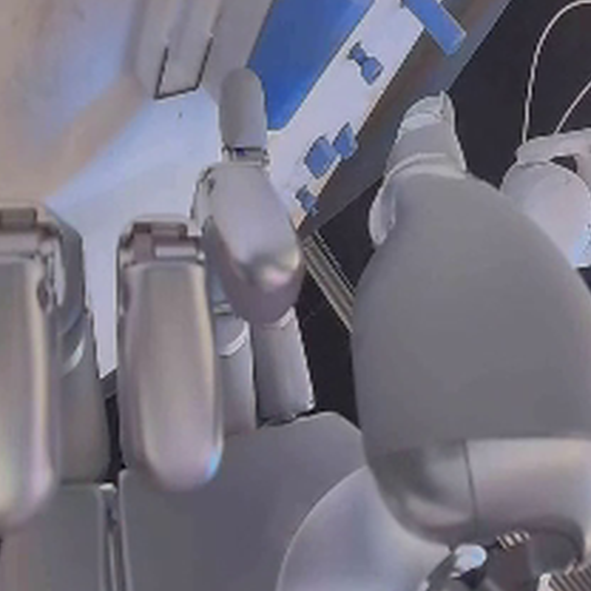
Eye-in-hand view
measured depth of the blue block @ column 308, row 26	11 cm
depth reading for pixel column 21, row 186	11 cm
lens-to-pixel column 112, row 7 distance	8 cm
front-most of pixel column 106, row 86, pixel column 316, row 311	Pixel column 106, row 86
pixel column 92, row 32 depth from viewpoint	9 cm
distance from camera to pixel column 152, row 15	9 cm
3D dist pixel column 92, row 32 to the blue block @ column 308, row 26	7 cm
camera-to-pixel column 12, row 89 distance	8 cm
